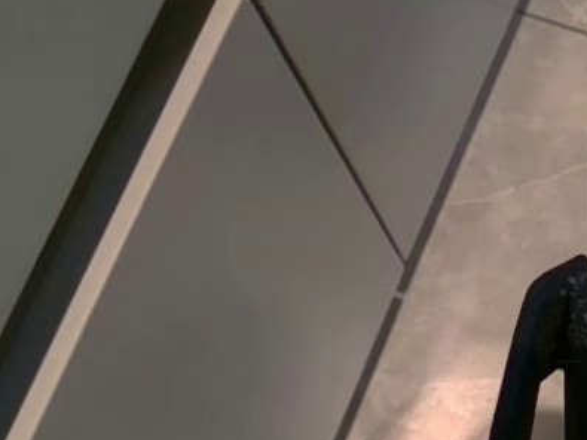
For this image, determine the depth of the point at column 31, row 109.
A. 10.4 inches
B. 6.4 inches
A
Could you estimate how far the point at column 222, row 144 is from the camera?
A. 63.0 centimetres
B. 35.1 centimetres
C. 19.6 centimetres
B
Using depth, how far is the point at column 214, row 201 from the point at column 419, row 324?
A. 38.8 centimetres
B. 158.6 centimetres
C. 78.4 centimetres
A
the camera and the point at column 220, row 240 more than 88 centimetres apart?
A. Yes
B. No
B
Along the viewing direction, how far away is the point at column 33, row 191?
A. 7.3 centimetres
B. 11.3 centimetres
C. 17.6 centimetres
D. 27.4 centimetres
D
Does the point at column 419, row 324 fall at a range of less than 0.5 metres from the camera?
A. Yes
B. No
B
